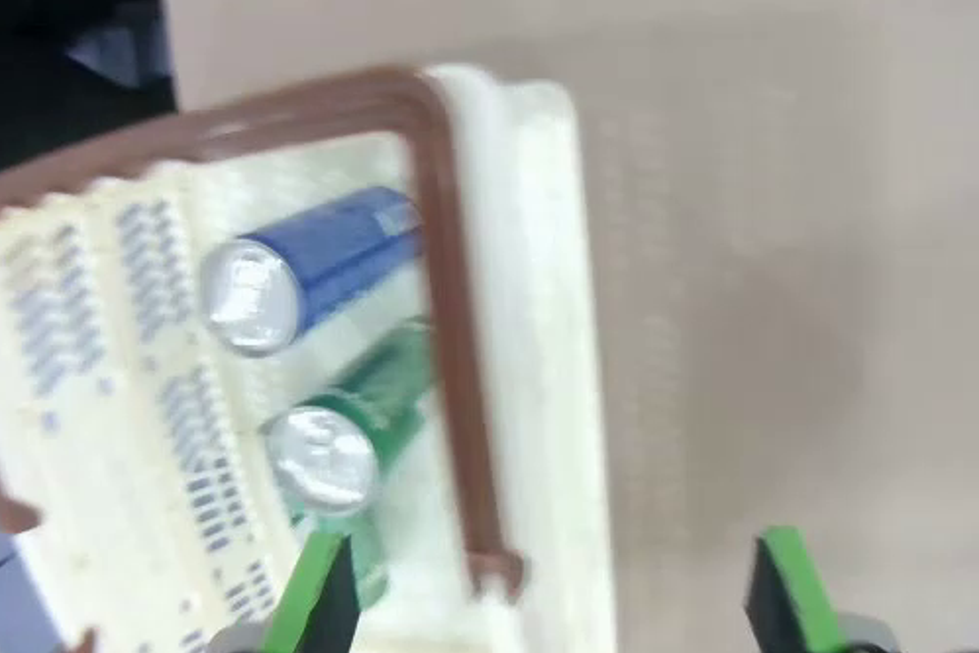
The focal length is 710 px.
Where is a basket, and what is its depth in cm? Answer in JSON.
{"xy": [106, 416], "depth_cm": 34.3}
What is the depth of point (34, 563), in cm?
28.3
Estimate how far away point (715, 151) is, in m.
0.332
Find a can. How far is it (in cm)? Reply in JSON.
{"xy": [285, 275], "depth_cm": 26.4}
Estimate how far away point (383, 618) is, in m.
0.491
